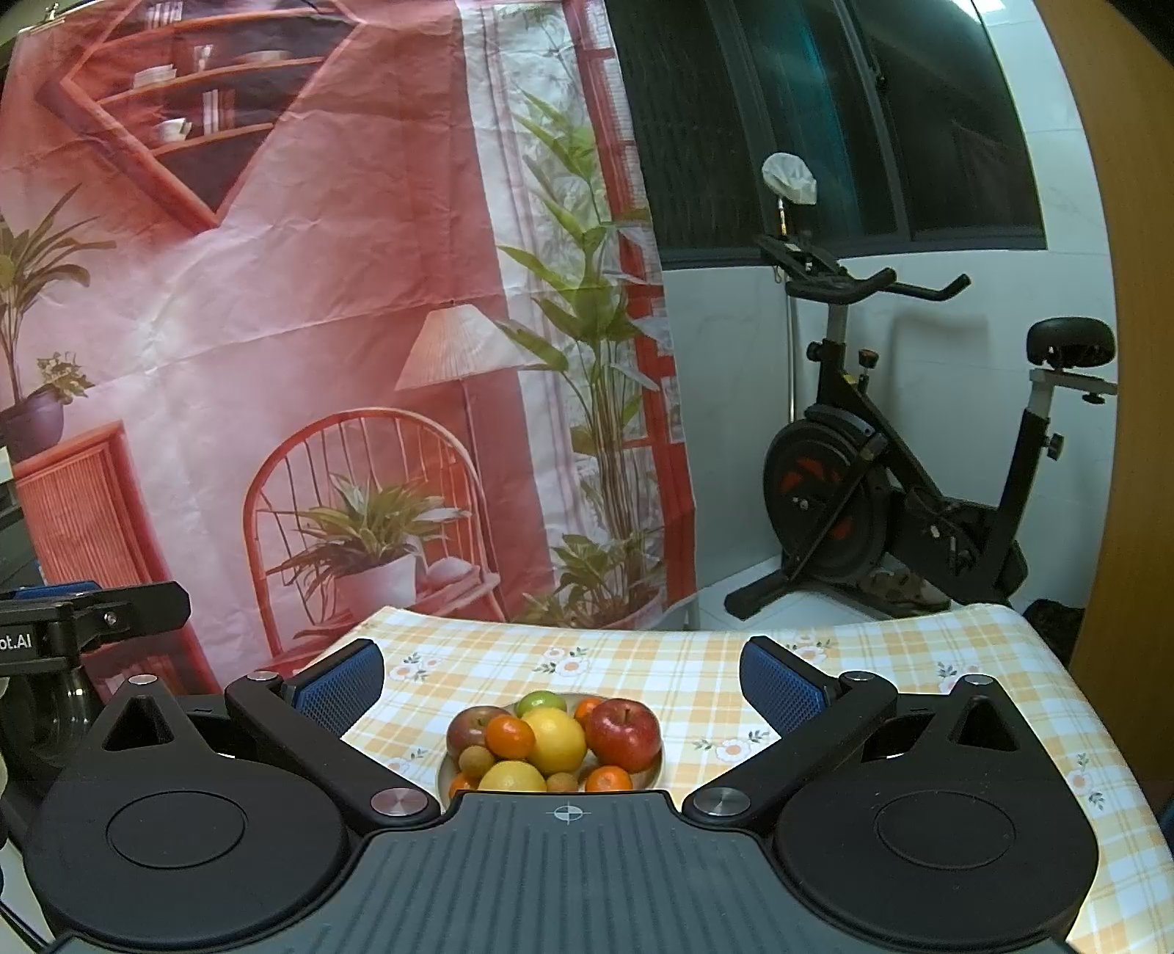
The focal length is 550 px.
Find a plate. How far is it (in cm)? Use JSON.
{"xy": [658, 763], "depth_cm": 40.9}
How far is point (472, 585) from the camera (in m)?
0.956
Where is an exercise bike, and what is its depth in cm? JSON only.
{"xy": [850, 494], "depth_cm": 126.9}
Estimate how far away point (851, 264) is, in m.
1.336
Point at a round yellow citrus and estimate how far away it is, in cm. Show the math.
Pixel: (560, 743)
Endpoints: (535, 742), (585, 736)
Apparent span = sqrt((585 - 535)^2 + (742 - 736)^2) = 50 px
True span: about 4.1 cm
Distance = focal length * true span / apparent span = 550 * 4.1 / 50 = 45.1 cm
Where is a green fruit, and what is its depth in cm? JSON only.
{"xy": [536, 700], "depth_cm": 48.4}
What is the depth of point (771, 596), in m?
1.534
